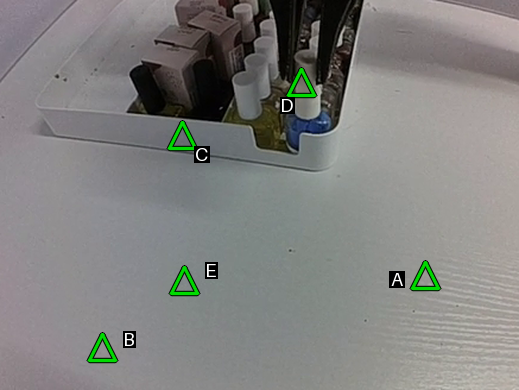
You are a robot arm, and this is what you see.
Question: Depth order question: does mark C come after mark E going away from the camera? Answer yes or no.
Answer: Yes.

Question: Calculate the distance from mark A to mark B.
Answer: 20.7 cm.

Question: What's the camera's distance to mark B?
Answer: 22.7 cm.

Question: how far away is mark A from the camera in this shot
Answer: 23.3 cm.

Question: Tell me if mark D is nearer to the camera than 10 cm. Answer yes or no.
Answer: No.

